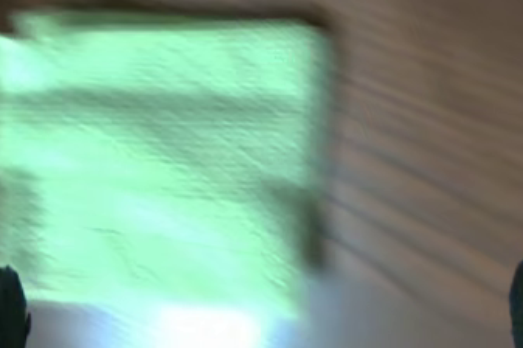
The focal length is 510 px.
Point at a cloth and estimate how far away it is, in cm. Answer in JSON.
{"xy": [142, 143], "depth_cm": 21.8}
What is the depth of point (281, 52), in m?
0.215
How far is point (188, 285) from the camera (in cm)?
22.5
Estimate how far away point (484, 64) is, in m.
0.216
